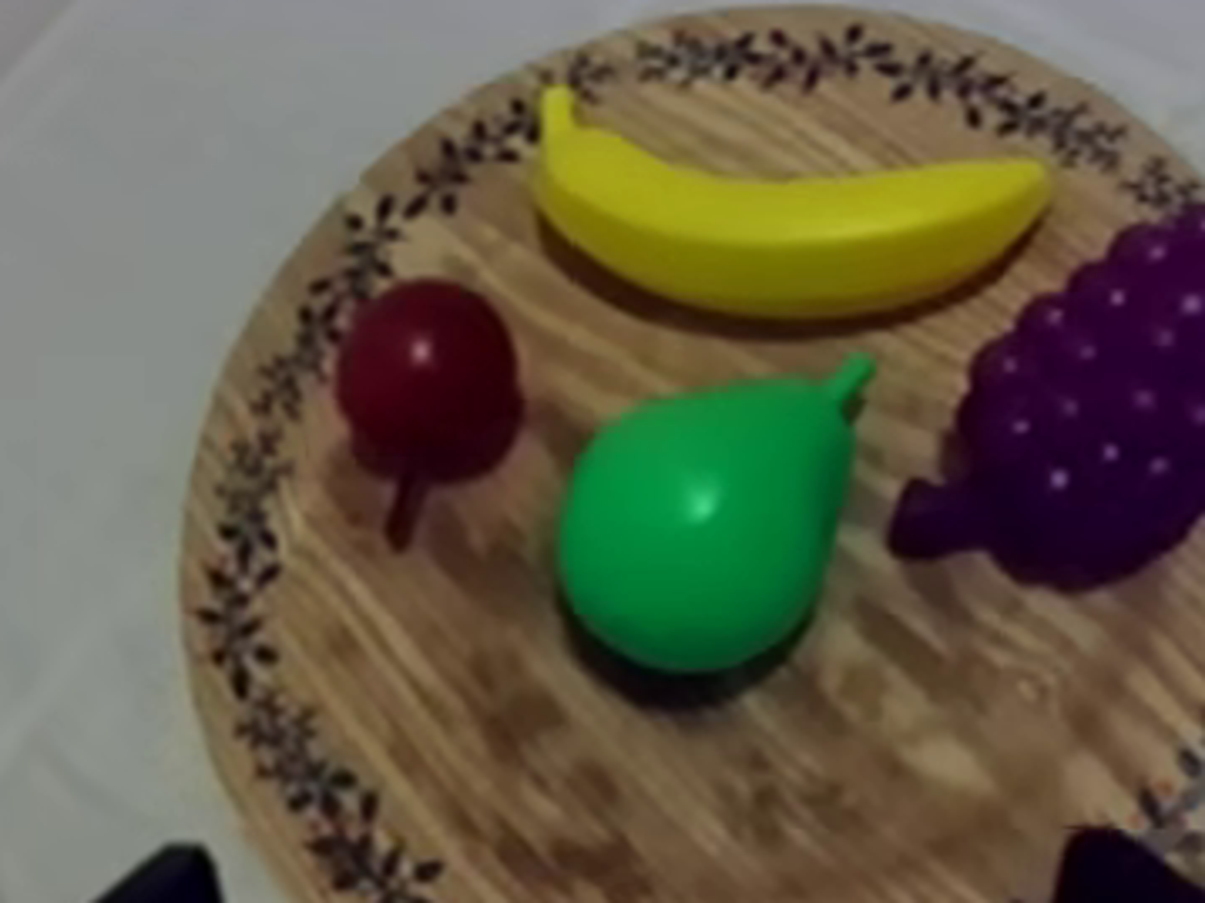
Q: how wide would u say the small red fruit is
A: 4.9 centimeters
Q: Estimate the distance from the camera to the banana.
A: 33.3 centimeters
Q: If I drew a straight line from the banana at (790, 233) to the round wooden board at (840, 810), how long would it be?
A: 15.1 centimeters
